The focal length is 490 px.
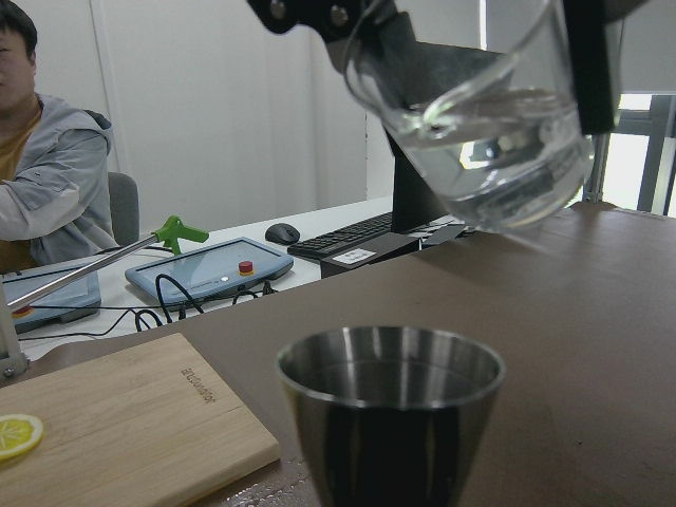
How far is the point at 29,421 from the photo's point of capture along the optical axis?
1.386 ft

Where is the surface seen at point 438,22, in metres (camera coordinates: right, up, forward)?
(0.049, 0.115, 0.241)

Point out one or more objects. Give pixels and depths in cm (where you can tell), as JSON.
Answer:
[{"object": "clear glass beaker", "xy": [475, 138]}, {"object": "grey jacket", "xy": [48, 180], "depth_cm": 115.9}, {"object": "steel cup", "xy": [391, 413], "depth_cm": 8.7}]

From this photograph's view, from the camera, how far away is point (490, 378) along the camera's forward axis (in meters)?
0.101

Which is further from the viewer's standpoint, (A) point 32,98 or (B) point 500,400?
(A) point 32,98

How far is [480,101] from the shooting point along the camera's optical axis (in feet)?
0.557

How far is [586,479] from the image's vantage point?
1.238ft

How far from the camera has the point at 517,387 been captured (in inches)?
19.40

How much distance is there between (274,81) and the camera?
2725 millimetres

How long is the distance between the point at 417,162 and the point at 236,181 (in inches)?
106.82

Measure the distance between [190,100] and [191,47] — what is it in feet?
0.844

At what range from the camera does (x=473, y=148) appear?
142 mm

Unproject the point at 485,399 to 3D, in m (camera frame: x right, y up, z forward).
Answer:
(0.028, -0.027, 0.093)

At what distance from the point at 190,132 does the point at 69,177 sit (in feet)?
4.711

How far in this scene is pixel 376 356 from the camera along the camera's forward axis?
0.121m

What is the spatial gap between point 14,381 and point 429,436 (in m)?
0.558

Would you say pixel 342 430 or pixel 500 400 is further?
pixel 500 400

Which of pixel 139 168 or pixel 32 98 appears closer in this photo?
pixel 32 98
